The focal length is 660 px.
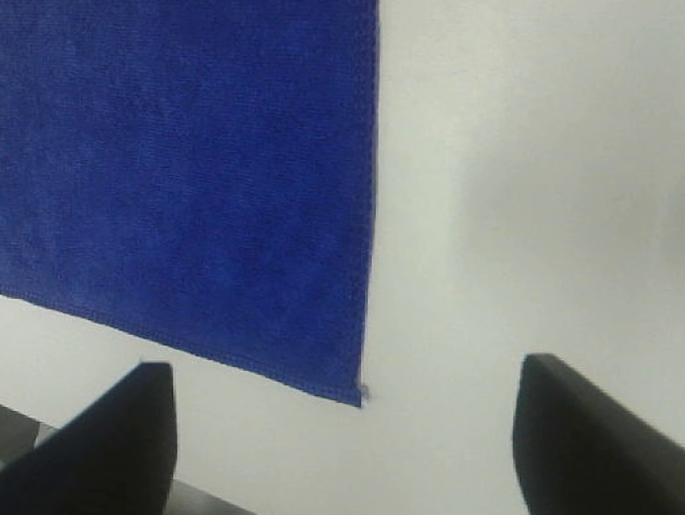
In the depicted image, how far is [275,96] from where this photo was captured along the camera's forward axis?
198mm

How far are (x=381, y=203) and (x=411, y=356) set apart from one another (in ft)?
0.161

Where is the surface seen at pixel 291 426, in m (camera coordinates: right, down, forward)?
(-0.018, 0.060, 0.238)

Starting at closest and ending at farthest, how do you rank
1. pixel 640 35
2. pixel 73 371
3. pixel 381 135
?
pixel 640 35, pixel 381 135, pixel 73 371

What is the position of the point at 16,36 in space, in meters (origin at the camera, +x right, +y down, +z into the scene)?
(-0.115, -0.078, 0.234)

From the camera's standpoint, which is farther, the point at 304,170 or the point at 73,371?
the point at 73,371

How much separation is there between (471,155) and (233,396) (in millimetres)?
127

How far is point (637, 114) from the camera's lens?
0.158m

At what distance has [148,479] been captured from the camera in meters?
0.106

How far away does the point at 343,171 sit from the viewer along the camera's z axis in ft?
0.643

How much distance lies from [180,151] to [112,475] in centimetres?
14.4

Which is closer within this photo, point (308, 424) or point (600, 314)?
point (600, 314)

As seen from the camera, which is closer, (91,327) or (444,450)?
(444,450)

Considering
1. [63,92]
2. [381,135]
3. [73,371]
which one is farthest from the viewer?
[73,371]

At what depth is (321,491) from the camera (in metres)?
0.242

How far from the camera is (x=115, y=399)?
101 millimetres

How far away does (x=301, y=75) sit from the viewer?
0.192 m

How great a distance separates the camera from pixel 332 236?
0.205 meters

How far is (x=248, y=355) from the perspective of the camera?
0.773 feet

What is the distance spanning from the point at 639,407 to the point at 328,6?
0.450 feet

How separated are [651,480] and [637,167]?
102 millimetres

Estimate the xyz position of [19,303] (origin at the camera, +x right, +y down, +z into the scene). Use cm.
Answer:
(-13.7, 1.9, 28.5)

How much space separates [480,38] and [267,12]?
0.206 feet
